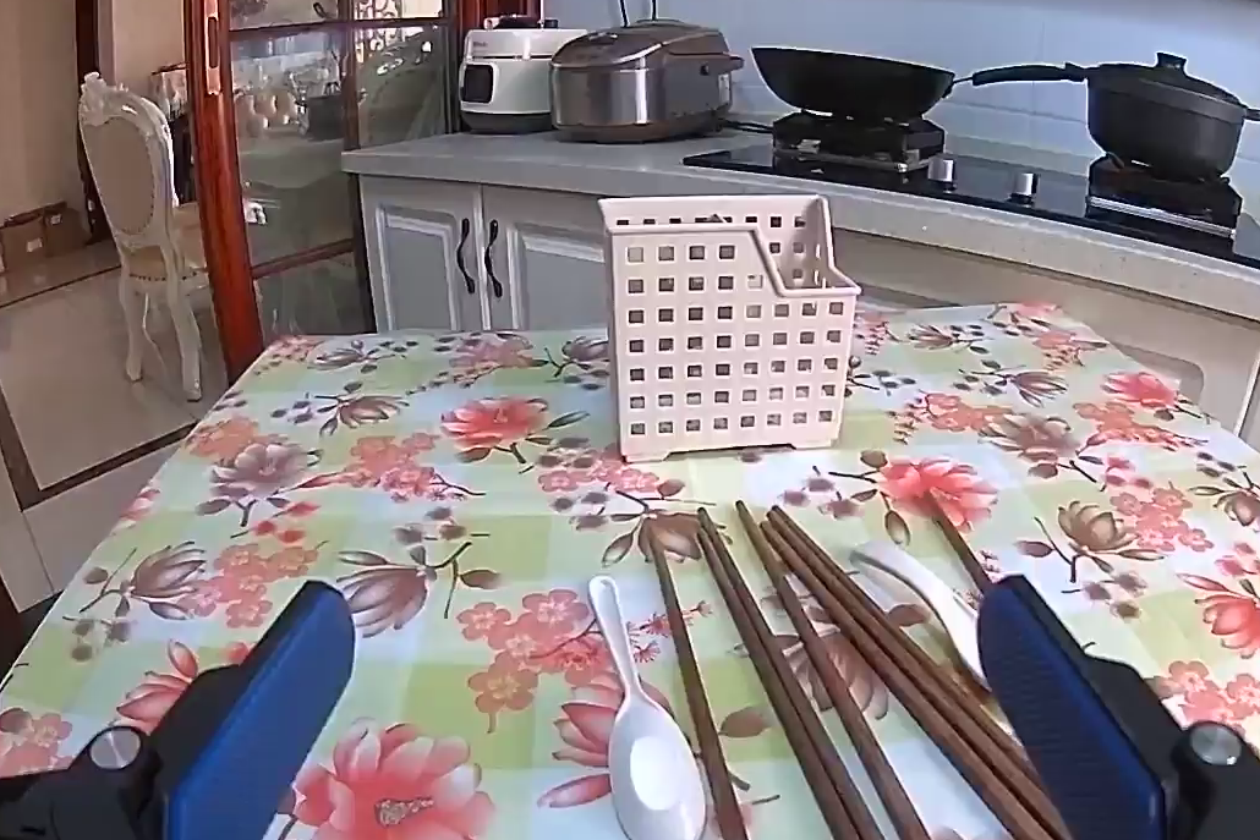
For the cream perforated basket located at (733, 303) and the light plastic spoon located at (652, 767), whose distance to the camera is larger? The cream perforated basket
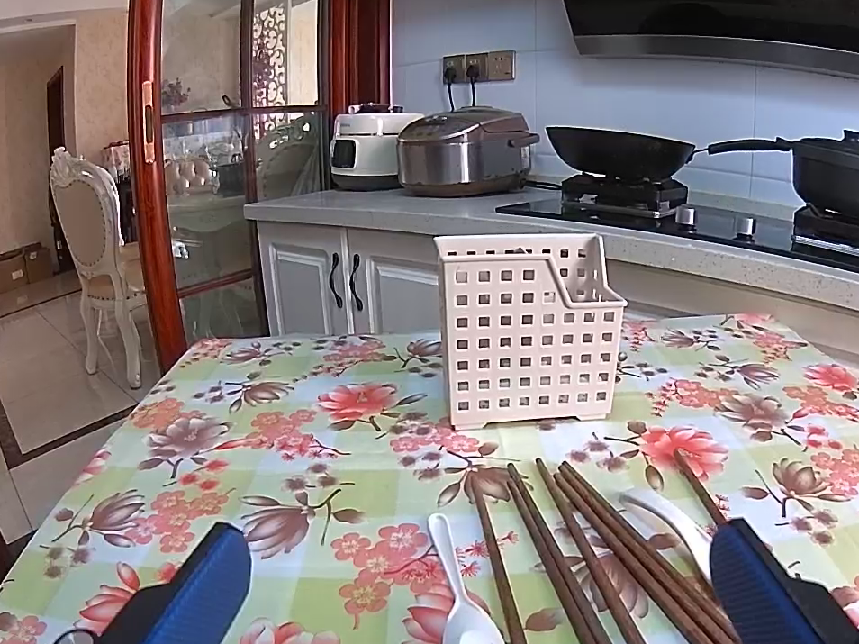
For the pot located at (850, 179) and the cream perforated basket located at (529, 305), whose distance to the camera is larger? The pot
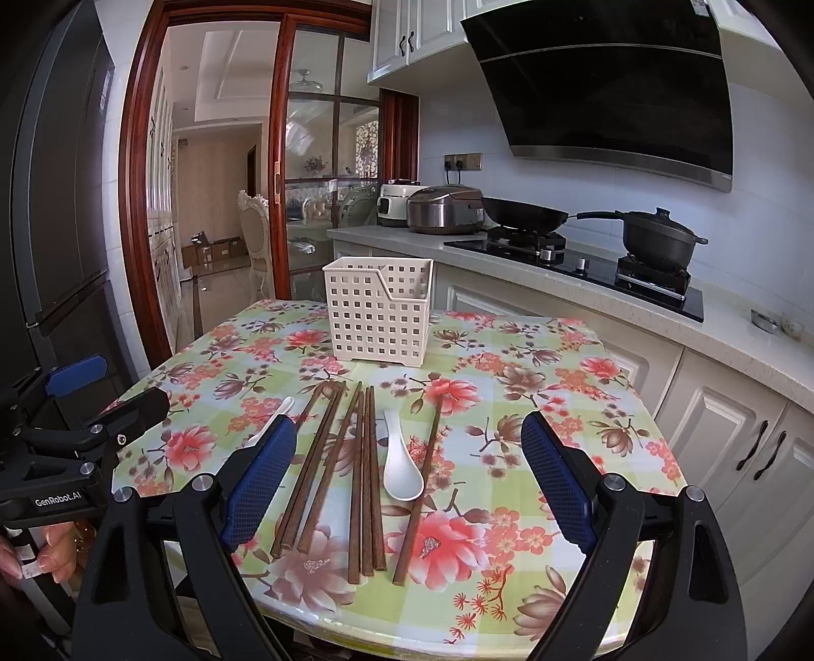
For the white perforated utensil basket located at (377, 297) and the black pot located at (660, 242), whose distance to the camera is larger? The black pot
